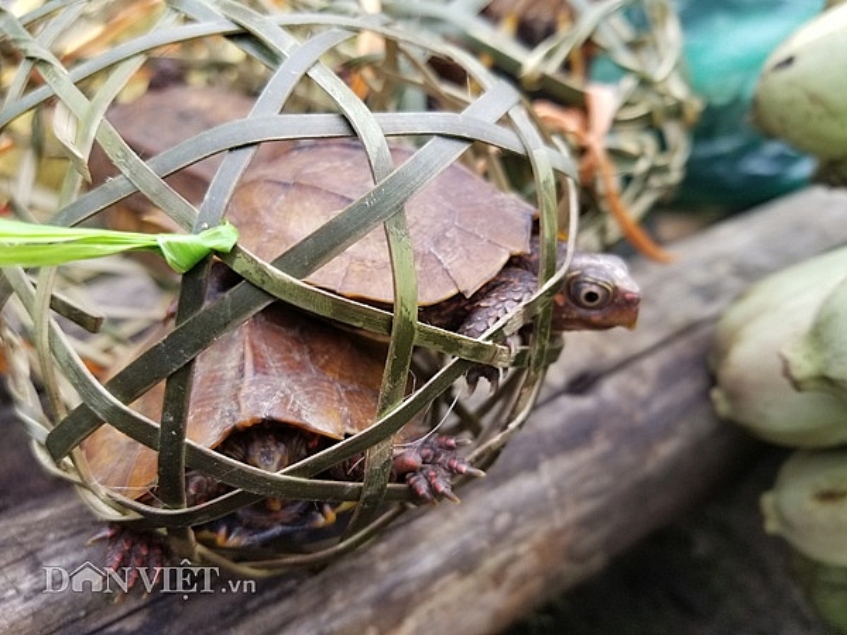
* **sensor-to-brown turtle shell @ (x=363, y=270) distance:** 38.1 cm
